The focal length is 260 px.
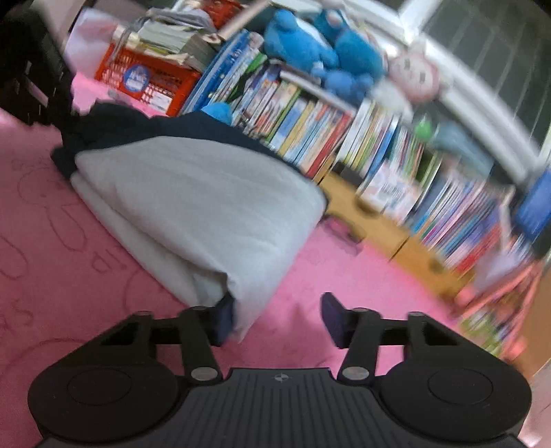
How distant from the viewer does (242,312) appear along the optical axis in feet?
0.418

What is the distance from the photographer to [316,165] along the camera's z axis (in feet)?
1.823

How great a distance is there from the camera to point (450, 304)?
1.711 feet

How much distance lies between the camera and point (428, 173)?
0.548 metres

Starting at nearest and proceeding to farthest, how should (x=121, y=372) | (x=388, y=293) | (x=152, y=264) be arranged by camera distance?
(x=121, y=372), (x=152, y=264), (x=388, y=293)

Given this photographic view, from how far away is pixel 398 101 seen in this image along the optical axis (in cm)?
54.4

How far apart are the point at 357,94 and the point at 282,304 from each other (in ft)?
1.750

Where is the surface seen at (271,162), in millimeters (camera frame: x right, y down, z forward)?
(-11, -86, 283)

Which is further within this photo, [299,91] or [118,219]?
[299,91]

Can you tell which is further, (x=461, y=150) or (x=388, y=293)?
(x=461, y=150)

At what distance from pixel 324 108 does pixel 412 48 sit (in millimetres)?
366

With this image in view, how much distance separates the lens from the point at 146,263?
144mm

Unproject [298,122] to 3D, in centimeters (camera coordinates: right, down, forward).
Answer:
(4.1, -27.0, 56.0)

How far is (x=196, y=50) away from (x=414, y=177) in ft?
1.972

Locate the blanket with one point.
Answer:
[51,258]

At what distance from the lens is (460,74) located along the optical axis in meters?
0.520

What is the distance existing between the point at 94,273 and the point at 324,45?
0.636 meters

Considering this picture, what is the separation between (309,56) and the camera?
487 mm
